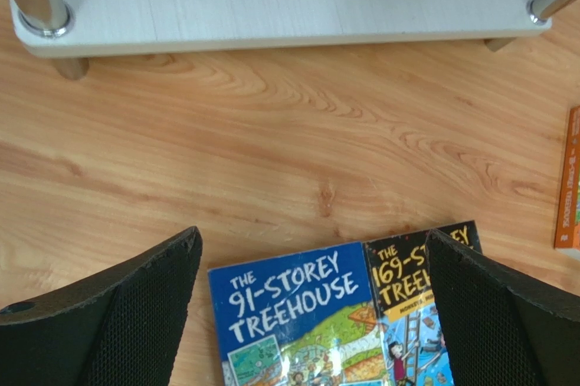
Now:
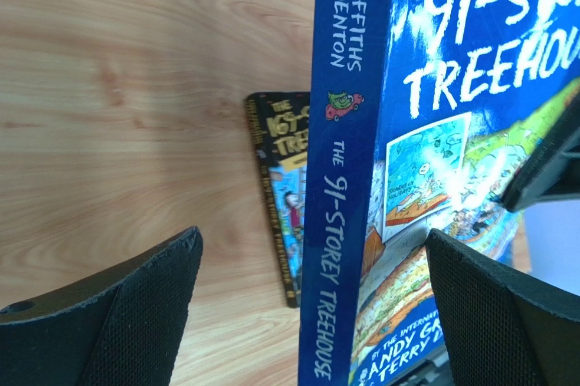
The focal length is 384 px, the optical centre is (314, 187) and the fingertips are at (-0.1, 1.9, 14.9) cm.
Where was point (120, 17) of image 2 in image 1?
[345, 151]
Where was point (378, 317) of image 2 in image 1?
out of view
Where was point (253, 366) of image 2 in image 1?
out of view
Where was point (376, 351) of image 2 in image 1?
out of view
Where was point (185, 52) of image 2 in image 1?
[386, 180]
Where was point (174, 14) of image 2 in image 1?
[385, 150]
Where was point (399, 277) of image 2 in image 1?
out of view
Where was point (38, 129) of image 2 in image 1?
[272, 226]
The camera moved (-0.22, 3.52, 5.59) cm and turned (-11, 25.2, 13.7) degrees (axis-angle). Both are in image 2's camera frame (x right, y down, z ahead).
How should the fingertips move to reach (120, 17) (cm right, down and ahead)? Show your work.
Match in image 1: (345, 151)
Lens distortion: small
With the camera's turn undone = (345, 151) rotated by (11, -25.2, -13.7) degrees = (148, 83)
Disparity in y = 83 - 17 = 66 px
Pixels from centre = 83 - 187 = -104 px
Depth = (focal length * move down - pixels from centre * move ahead) / disparity = (384 * 3.52 - (-104) * 5.59) / 66 = (1351.68 - (-581.36)) / 66 = 1933.04 / 66 = 29.3 cm
Right of the camera ≈ -15.0 cm
Down from the camera ≈ -13.1 cm
Offset = (right, down, depth) - fingertips = (-15.0, -13.1, 29.3) - (-0.1, 1.9, 14.9) = (-14.9, -15.0, 14.4) cm
Is that point where the fingertips would close? no
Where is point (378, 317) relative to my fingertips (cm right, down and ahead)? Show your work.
Match in image 1: out of view, so can't triangulate
Depth ≈ 13.5 cm
Right of the camera = (x - centre x) * depth / focal length = (378 - 314) * 13.5 / 384 = 2.2 cm
Down from the camera = (y - centre y) * depth / focal length = (317 - 187) * 13.5 / 384 = 4.6 cm
Offset = (right, down, depth) - fingertips = (2.2, 4.6, 13.5) - (-0.1, 1.9, 14.9) = (2.3, 2.7, -1.4) cm
Is that point where the fingertips would close? maybe
